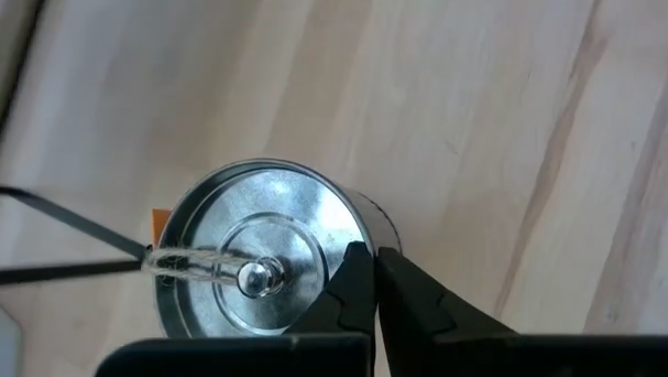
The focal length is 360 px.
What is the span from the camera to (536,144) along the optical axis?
0.730 feet

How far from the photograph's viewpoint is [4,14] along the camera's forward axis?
0.355 meters

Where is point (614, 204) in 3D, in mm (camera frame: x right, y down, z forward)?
(166, 9, 206)

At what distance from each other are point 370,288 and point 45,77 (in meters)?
0.445

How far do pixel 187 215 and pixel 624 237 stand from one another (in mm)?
235

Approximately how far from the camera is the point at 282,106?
0.280m

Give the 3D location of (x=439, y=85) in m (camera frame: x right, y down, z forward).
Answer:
(0.072, -0.071, 0.245)

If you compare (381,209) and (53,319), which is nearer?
(381,209)

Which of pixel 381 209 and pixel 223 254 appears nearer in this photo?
pixel 223 254

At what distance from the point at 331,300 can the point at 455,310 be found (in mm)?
24

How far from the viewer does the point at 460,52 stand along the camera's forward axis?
0.243m

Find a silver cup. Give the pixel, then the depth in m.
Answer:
(263, 270), 0.108 m

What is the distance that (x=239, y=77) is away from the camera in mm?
295

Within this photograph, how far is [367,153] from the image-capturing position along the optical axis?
0.837 ft

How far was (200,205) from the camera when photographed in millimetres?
127

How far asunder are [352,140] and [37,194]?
1.070 feet

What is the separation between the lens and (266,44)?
0.291 meters

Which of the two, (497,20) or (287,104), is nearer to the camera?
(497,20)
